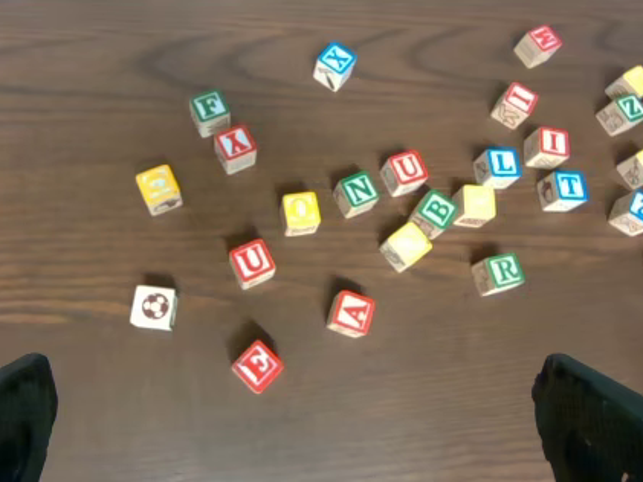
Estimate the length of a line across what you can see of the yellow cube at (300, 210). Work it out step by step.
Physical span ≈ 3.5 cm
Edge pixels: (298, 194), (303, 234)
Apparent span = sqrt((303 - 298)^2 + (234 - 194)^2) = 40 px
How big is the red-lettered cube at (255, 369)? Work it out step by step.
Physical span ≈ 3.1 cm
Edge pixels: (243, 382), (272, 352)
Apparent span = sqrt((272 - 243)^2 + (382 - 352)^2) = 42 px
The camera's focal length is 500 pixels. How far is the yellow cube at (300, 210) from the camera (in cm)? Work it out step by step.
Depth = focal length * physical span / apparent span = 500 * 3.5 / 40 = 43.8 cm
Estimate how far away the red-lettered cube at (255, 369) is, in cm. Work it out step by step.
Depth = focal length * physical span / apparent span = 500 * 3.1 / 42 = 36.9 cm
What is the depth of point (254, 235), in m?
0.46
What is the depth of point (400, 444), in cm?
40.7
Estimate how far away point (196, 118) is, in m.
0.47
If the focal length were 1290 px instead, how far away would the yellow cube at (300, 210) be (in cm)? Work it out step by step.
Depth = focal length * physical span / apparent span = 1290 * 3.5 / 40 = 112.9 cm
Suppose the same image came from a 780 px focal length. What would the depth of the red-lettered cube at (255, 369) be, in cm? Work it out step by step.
Depth = focal length * physical span / apparent span = 780 * 3.1 / 42 = 57.6 cm
